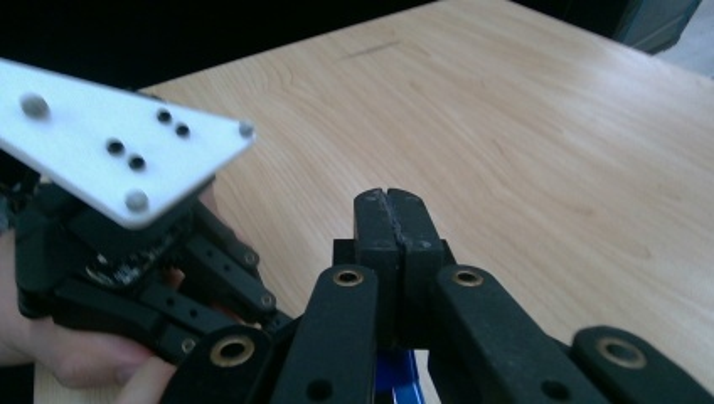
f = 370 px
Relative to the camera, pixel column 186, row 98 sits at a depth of 38.6 centimetres.
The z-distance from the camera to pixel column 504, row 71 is 39.2 centimetres.
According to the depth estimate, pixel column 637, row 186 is 27.4 centimetres from the camera.
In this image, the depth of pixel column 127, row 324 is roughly 13.4 centimetres.
